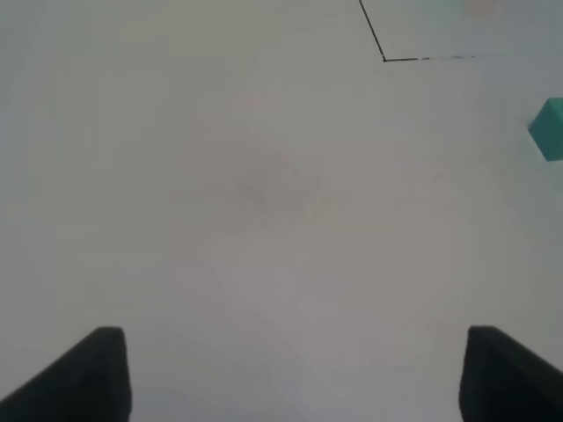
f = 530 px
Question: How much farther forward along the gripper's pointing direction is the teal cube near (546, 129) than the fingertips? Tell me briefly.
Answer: Estimated 13.9 inches.

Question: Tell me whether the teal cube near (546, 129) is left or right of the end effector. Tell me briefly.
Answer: Easy: right.

